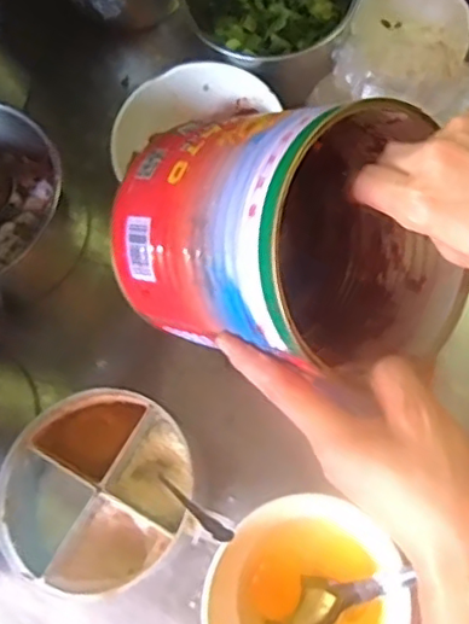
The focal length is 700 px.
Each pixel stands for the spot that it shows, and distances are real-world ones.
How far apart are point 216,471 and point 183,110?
0.311 meters

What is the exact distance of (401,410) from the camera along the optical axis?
0.332m

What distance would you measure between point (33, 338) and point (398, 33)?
0.454 m

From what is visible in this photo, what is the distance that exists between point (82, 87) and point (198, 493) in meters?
0.398

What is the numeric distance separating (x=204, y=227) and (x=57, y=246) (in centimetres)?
29.0

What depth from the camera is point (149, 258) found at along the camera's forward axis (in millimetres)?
424

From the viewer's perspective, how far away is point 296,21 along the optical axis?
0.629m

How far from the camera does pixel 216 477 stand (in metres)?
0.595

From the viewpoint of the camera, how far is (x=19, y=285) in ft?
2.047

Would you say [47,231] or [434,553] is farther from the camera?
[47,231]

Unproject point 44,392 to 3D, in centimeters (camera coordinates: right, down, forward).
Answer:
(-15.3, 6.0, 63.8)

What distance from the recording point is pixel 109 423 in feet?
1.814

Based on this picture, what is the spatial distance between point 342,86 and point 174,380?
0.291 m

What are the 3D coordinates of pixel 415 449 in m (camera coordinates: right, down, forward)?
(0.083, 0.061, 0.322)

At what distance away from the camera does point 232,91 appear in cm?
61.2

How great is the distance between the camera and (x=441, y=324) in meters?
0.408

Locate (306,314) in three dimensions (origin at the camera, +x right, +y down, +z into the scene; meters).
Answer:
(0.052, -0.001, 0.491)

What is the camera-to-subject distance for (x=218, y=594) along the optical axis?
0.525 m

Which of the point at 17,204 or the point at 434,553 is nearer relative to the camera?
the point at 434,553

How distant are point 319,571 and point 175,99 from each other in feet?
1.314
